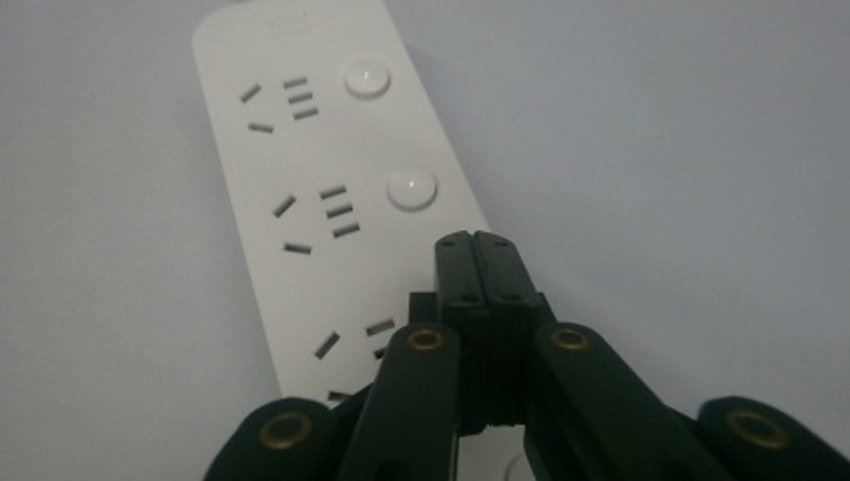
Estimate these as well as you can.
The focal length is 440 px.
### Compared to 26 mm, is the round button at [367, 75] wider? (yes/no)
No.

